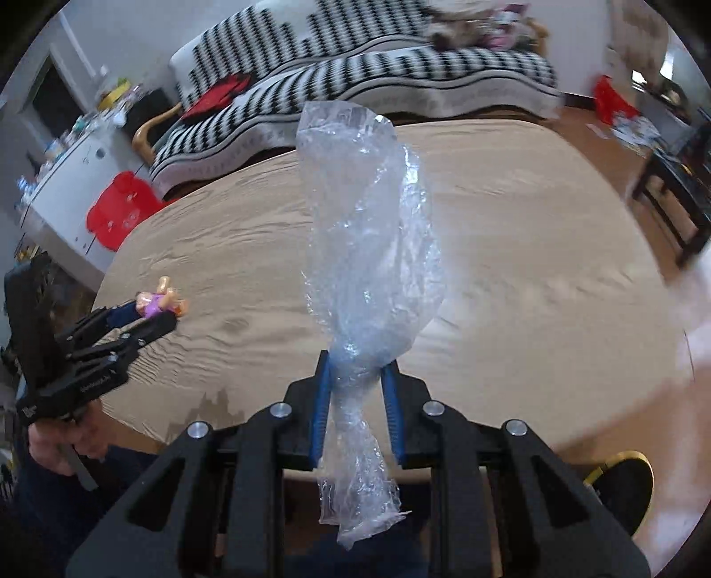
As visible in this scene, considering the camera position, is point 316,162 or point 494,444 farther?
point 316,162

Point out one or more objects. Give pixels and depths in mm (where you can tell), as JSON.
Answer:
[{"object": "clear plastic bag", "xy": [369, 231]}, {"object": "red stool", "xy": [120, 209]}, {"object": "black-and-white striped cover", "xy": [355, 71], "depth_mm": 641}, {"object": "doll", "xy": [157, 303], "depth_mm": 183}]

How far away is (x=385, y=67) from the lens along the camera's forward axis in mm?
614

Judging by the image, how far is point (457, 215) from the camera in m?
0.305

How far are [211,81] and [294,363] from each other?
4.791 feet

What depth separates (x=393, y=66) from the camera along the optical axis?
60.7cm

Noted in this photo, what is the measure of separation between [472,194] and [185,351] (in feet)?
1.429

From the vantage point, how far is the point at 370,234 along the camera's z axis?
0.091 metres

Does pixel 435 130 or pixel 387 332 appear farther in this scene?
pixel 435 130

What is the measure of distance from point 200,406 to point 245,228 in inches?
10.71

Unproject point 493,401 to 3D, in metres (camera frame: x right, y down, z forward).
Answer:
(0.118, 0.095, 0.199)

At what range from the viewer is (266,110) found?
0.706 metres

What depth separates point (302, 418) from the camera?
7.7 centimetres

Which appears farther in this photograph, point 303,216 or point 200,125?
point 200,125

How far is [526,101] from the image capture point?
60.0 cm

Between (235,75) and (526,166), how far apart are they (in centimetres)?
131.8

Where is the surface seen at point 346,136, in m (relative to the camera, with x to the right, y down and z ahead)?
(-0.004, -0.059, 0.093)

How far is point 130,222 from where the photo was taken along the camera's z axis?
2.684ft
